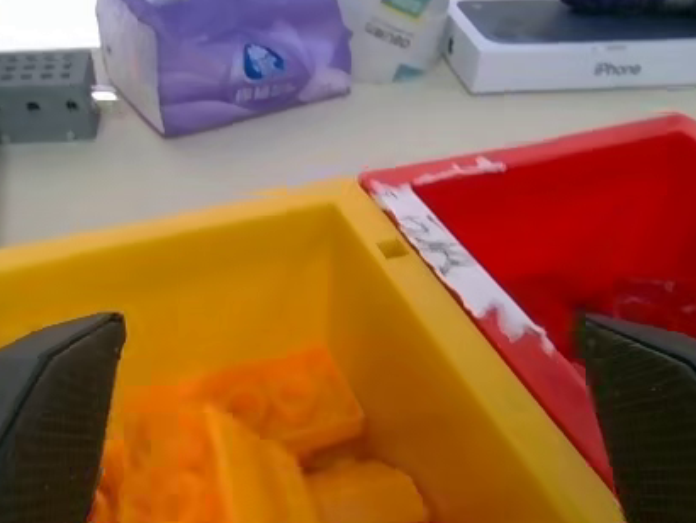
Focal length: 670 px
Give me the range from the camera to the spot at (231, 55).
Looks like 13.9 in.
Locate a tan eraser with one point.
This image doesn't seem to have a tan eraser in it.
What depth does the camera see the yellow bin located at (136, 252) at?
About 6.6 in from the camera.
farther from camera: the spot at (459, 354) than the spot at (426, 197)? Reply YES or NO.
NO
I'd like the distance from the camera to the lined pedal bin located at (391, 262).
I can't spot any lined pedal bin.
